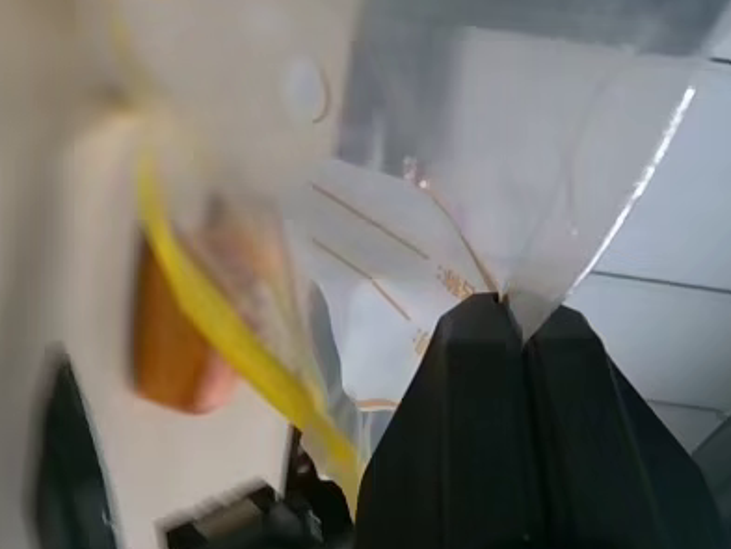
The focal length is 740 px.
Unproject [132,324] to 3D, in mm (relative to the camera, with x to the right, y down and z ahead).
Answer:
(-82, 18, 271)

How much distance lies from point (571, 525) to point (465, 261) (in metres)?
0.055

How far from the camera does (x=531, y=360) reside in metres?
0.075

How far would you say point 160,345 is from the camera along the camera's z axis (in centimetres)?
28.5

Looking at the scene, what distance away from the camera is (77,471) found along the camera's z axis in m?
0.192

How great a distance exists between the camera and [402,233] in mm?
128

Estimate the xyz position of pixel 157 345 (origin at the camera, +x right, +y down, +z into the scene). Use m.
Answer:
(-0.077, 0.026, 0.284)

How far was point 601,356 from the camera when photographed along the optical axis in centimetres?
7.3

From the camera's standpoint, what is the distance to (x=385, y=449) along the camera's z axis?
0.072 meters

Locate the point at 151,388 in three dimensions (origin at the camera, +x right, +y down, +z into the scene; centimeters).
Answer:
(-8.0, 4.3, 28.7)

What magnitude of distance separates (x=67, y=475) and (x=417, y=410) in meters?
0.145

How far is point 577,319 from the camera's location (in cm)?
7.9

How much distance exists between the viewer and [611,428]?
6.4 cm

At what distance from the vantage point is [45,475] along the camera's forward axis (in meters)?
0.190
